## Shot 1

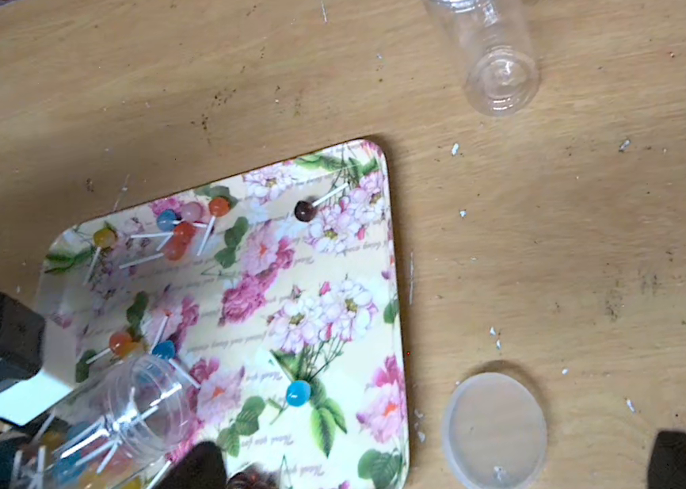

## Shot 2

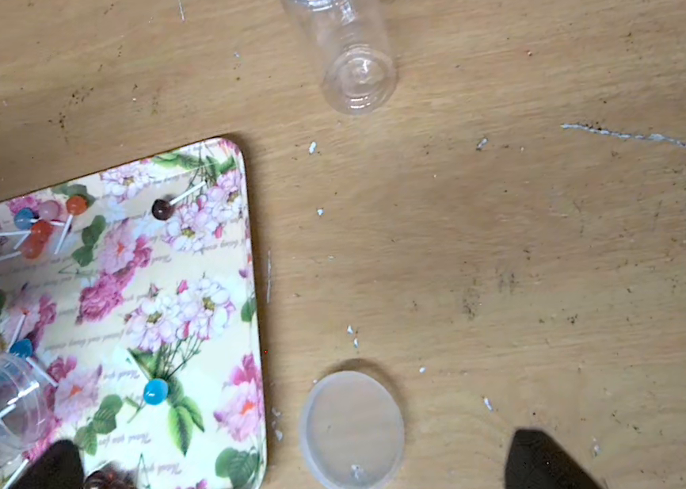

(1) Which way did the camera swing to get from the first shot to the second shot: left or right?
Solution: Right
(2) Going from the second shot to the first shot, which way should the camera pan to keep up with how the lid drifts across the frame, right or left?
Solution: Right
